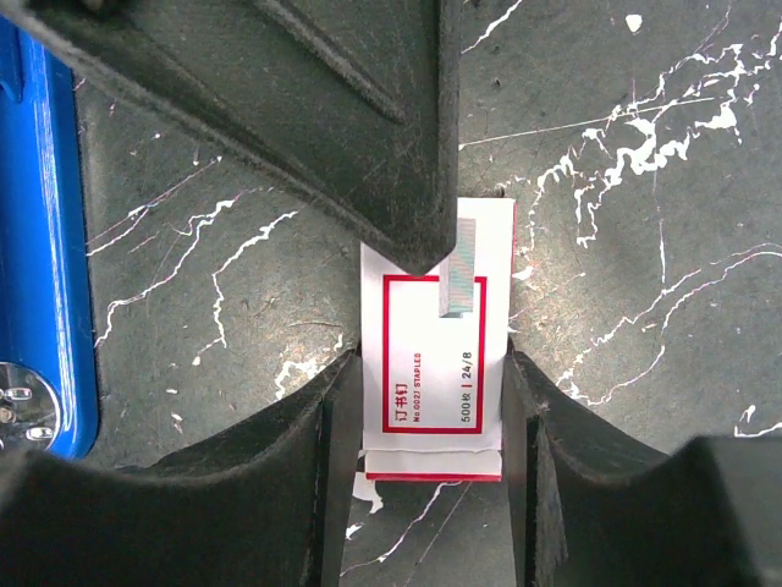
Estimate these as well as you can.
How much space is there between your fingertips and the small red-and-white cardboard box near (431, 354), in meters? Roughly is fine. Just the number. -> 0.01
